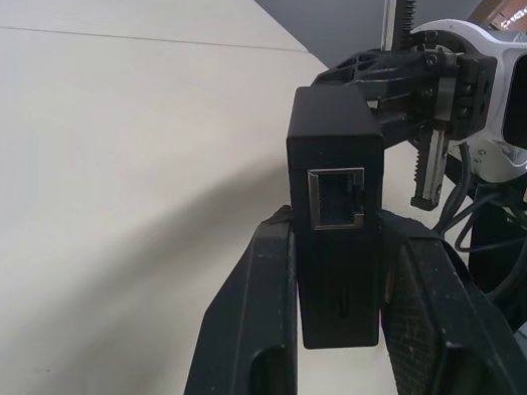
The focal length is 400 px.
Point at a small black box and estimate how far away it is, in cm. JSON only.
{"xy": [334, 142], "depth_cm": 8.2}
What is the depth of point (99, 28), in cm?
33.2
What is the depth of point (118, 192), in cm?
21.7
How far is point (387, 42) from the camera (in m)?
0.181
